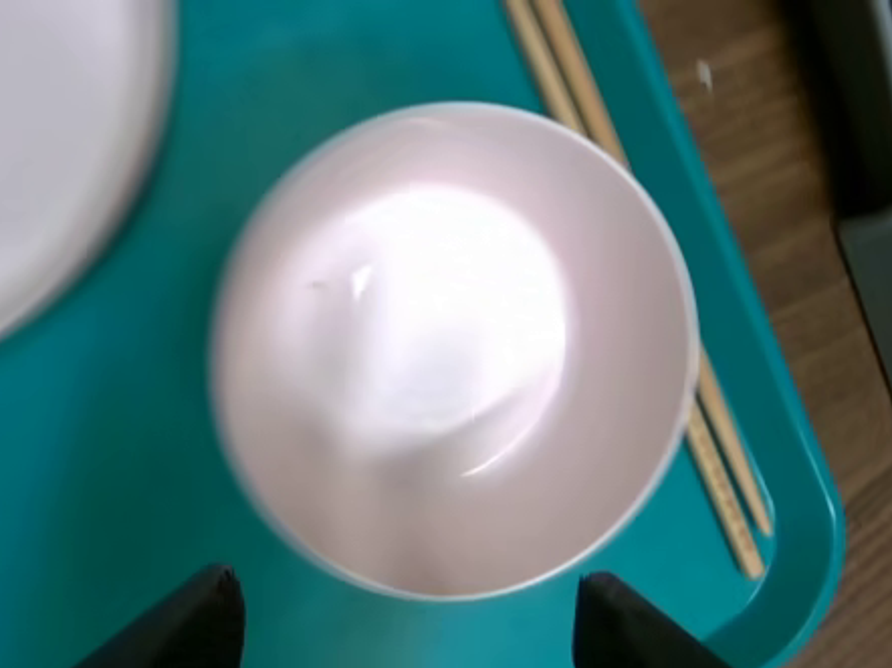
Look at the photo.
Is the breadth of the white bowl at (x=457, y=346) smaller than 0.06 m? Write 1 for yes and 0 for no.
0
